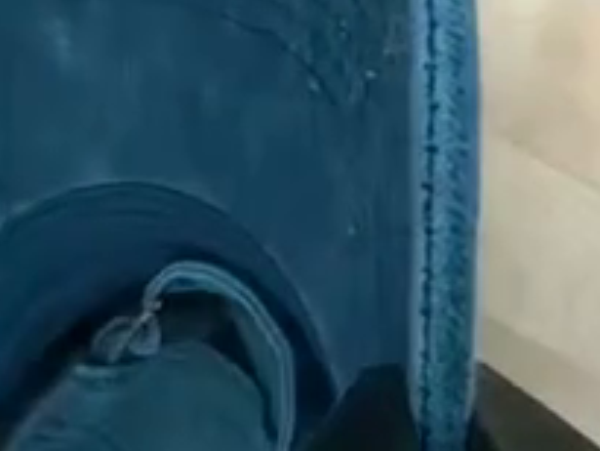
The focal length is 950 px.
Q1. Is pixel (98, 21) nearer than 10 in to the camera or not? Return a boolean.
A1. true

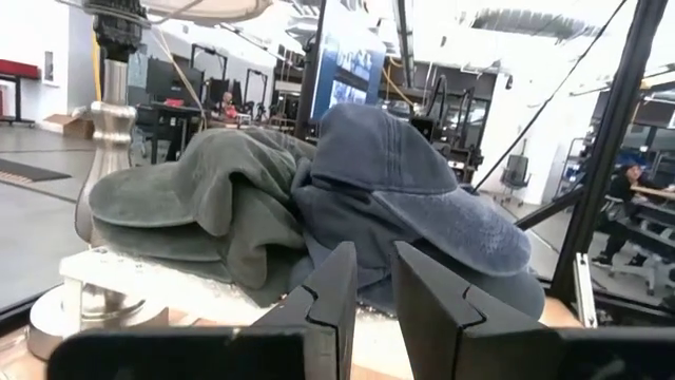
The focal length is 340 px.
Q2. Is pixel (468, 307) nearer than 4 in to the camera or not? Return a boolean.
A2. true

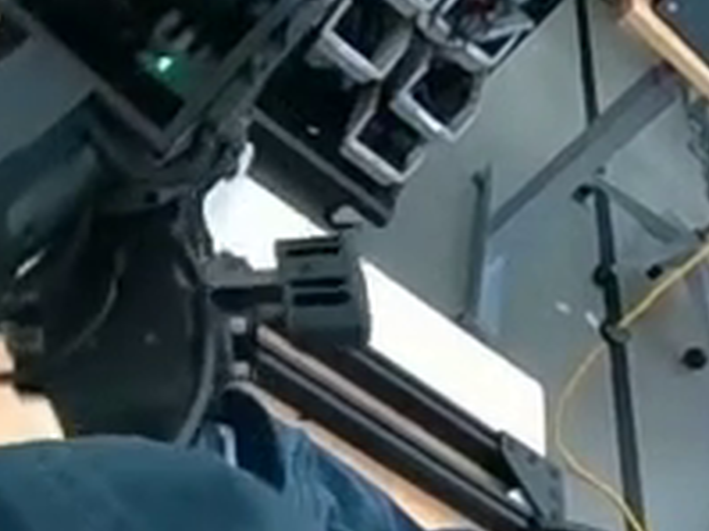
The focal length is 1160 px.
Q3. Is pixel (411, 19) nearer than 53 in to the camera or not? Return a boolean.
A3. false

